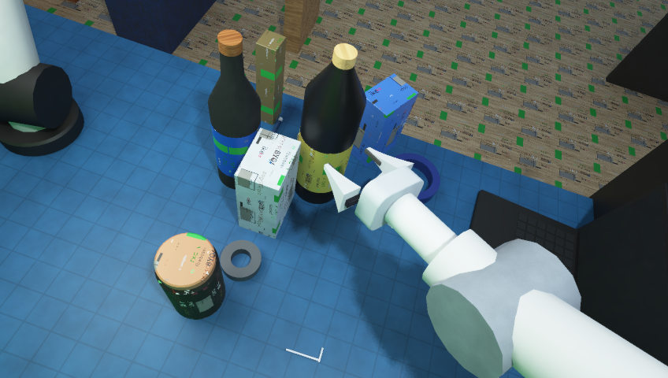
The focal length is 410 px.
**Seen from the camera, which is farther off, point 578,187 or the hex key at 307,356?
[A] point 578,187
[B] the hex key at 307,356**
A

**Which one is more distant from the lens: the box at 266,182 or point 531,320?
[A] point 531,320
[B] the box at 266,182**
B

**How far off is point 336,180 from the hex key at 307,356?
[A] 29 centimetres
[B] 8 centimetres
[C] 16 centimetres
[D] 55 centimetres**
A

